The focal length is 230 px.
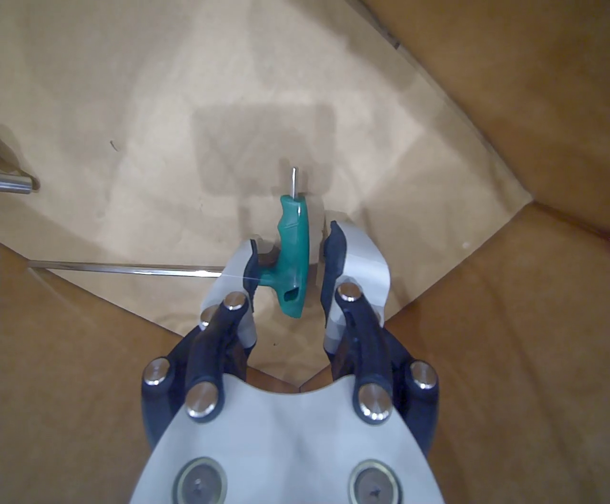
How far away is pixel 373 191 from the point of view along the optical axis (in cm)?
12.0

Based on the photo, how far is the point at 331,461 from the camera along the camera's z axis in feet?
0.16

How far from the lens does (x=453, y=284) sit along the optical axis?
14.2cm

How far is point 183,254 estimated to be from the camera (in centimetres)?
13.9

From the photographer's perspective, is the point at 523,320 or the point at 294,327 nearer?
the point at 523,320

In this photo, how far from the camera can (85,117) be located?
0.340 feet

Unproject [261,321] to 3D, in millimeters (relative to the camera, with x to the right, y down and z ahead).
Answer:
(-26, 55, 165)

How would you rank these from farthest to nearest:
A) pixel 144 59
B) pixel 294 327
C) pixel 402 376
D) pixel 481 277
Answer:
pixel 294 327
pixel 481 277
pixel 144 59
pixel 402 376

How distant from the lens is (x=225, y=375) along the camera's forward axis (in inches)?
2.55

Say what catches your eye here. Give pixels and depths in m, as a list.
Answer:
- box floor (144, 96): 0.100 m
- green T-handle hex key (294, 281): 0.117 m

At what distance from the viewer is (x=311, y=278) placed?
0.486 feet

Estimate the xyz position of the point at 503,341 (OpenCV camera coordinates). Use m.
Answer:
(0.102, 0.048, 0.106)

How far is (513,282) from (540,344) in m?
0.04

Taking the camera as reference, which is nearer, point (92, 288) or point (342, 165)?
point (342, 165)

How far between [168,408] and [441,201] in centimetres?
14.9

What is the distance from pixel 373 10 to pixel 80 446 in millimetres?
241

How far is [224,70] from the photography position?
0.314 ft

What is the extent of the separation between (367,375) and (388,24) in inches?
5.16
